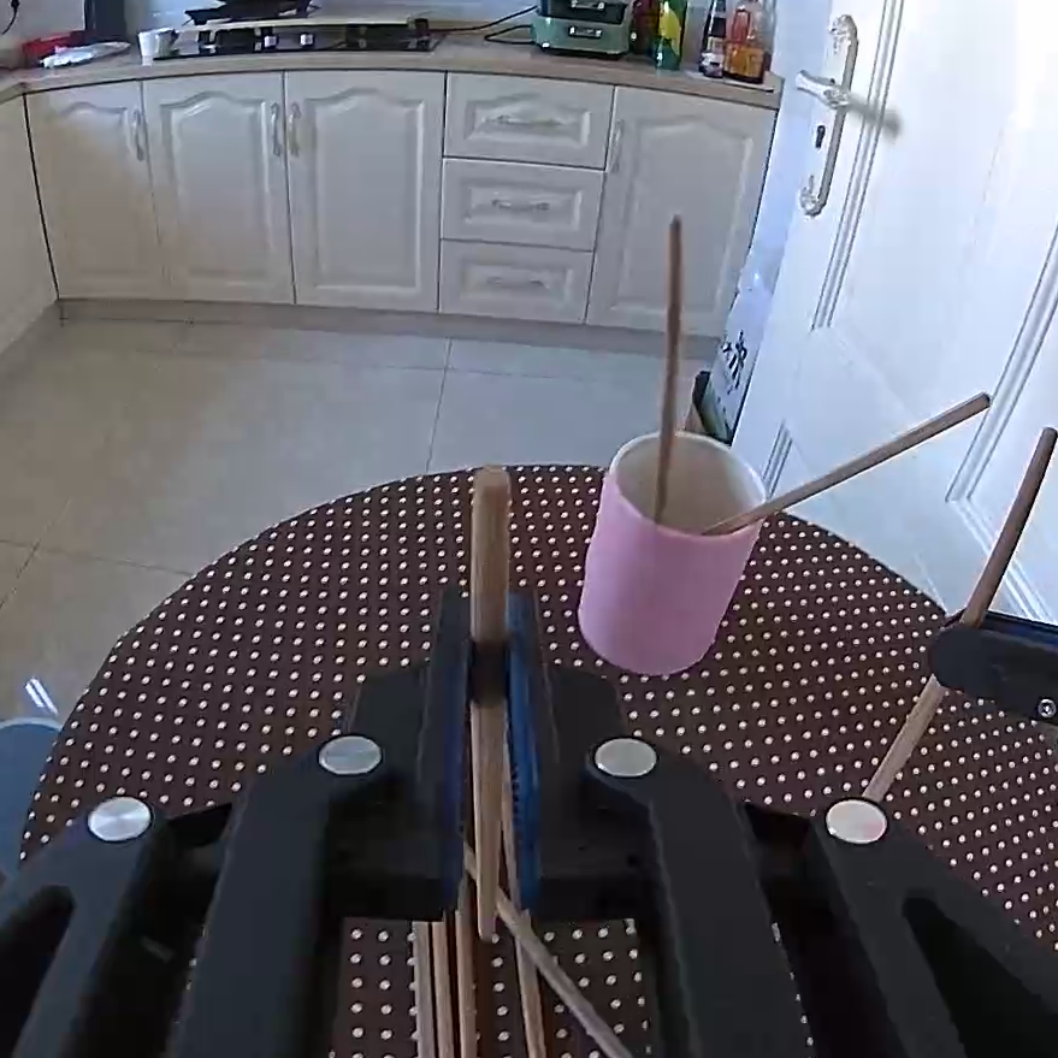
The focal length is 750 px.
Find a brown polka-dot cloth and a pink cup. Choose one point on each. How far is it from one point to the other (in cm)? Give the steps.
Brown polka-dot cloth: pixel (252, 665), depth: about 37.2 cm
Pink cup: pixel (660, 589), depth: about 34.3 cm
Gap in the image plane: about 21.4 cm
Depth gap = 37.2 - 34.3 = 2.9 cm
Total distance = sqrt(gap in the image plane^2 + depth gap^2) = sqrt(21.4^2 + 2.9^2) = 21.6 cm
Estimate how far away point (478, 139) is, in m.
1.702
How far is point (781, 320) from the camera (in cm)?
90.3
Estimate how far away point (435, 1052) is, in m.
0.216
